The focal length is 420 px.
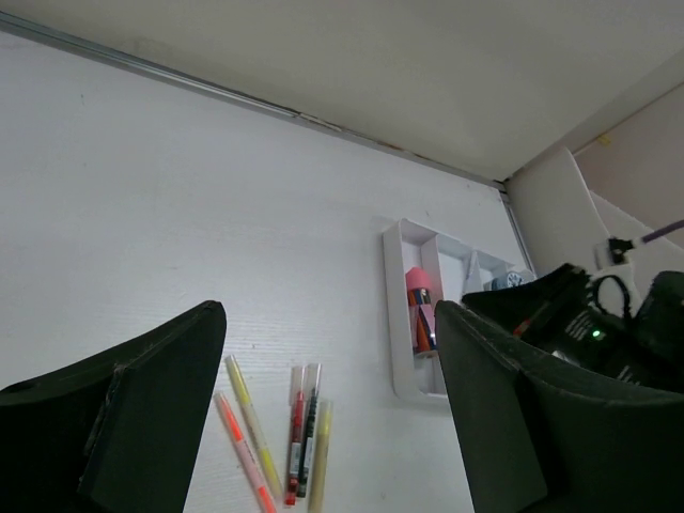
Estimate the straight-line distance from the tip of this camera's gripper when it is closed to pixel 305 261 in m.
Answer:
0.409

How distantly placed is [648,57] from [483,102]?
11.04 inches

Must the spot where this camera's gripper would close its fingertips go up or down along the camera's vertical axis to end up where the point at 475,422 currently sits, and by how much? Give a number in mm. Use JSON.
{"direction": "down", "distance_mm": 24}

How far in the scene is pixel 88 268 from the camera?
1.330ft

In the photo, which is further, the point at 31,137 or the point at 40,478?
the point at 31,137

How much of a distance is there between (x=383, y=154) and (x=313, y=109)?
0.150 m

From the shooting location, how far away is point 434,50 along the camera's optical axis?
2.047 ft

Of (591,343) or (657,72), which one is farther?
(657,72)

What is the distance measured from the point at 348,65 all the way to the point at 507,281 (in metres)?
0.417

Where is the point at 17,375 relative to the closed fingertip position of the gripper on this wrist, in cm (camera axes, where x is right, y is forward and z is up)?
(-26.4, 19.2, -7.7)

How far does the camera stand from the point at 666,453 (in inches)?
1.87

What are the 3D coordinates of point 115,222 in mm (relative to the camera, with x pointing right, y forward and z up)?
(-243, 440, 42)

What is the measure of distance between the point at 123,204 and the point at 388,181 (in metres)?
0.431

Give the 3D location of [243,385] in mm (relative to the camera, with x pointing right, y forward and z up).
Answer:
(-107, 438, -129)

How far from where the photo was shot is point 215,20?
1.733ft

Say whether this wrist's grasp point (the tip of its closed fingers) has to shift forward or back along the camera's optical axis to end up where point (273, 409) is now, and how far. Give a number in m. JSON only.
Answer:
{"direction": "forward", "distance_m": 0.297}

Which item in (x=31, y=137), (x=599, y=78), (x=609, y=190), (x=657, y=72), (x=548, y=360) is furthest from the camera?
(x=609, y=190)

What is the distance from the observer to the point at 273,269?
0.523 m

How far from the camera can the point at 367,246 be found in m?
0.630

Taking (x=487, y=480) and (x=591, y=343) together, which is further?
(x=591, y=343)

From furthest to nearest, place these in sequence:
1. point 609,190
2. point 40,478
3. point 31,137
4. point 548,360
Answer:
point 609,190 > point 31,137 > point 548,360 > point 40,478

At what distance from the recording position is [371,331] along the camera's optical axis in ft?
1.855

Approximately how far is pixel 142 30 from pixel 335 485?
59.4 centimetres

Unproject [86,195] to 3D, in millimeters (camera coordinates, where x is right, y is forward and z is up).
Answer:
(-272, 436, 71)

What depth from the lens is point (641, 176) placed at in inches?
34.56

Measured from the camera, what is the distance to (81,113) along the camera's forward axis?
1.550ft

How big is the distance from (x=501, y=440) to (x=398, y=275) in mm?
517
